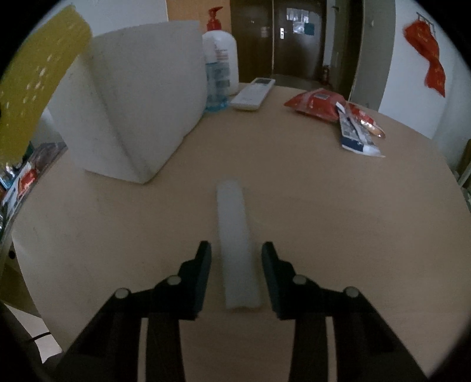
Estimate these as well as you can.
[request] Find the true width of the white foam strip @ (235, 244). (Unit: inches)
[reply] I'd estimate 1.0in.
[request] Say the depth of the pump bottle @ (226, 45). (Unit: inches)
[reply] 9.3in, roughly.
[request] Which is more close to camera, the blue-white wrapper @ (356, 137) or the white remote @ (253, 93)?
[reply] That's the blue-white wrapper.
